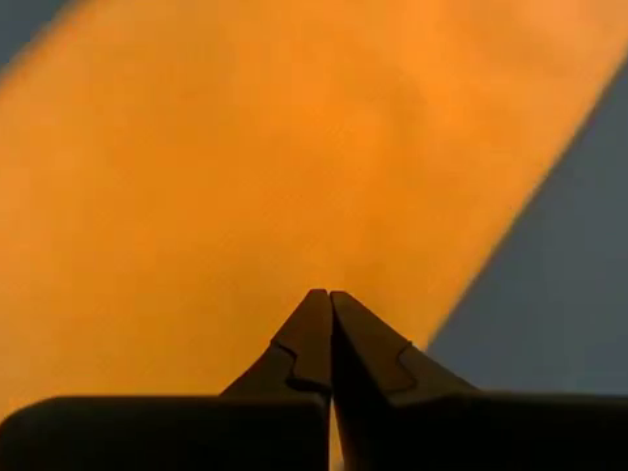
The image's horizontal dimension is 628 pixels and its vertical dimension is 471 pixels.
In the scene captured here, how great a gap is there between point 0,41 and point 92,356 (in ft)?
0.415

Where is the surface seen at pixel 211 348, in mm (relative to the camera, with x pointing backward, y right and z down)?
(-135, -34, 37)

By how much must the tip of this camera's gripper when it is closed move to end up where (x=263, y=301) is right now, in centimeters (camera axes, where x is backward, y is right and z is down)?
(-3.0, -1.9, 0.3)

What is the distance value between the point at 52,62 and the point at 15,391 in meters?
0.119

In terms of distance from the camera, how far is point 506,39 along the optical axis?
0.554ft

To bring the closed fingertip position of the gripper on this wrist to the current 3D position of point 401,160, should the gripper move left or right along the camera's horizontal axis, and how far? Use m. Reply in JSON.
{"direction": "right", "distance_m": 0.029}

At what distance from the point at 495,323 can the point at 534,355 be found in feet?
0.052

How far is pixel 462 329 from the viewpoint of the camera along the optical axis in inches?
5.69

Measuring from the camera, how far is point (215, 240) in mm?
143

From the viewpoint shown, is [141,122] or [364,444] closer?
[364,444]

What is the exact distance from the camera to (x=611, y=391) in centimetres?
14.5

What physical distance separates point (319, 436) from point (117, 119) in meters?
0.148

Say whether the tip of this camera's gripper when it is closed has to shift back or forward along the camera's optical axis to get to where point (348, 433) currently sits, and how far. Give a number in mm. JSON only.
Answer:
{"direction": "back", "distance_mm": 29}

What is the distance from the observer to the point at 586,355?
5.75 inches

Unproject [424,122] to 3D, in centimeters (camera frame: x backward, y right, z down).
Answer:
(-15.8, 4.0, -4.1)

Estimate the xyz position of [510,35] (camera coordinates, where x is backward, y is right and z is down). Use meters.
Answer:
(-0.170, 0.076, -0.077)

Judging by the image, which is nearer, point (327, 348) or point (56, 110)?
point (327, 348)

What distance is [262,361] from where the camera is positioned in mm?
67

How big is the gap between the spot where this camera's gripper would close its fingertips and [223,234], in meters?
0.051

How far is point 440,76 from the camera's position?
16.3cm

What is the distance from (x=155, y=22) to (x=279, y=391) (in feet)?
0.510

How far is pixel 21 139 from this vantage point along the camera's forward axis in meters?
0.145

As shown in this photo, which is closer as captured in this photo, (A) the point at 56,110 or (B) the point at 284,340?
(B) the point at 284,340

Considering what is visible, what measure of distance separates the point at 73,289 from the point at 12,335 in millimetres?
24

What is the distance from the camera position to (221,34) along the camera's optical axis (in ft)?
0.523
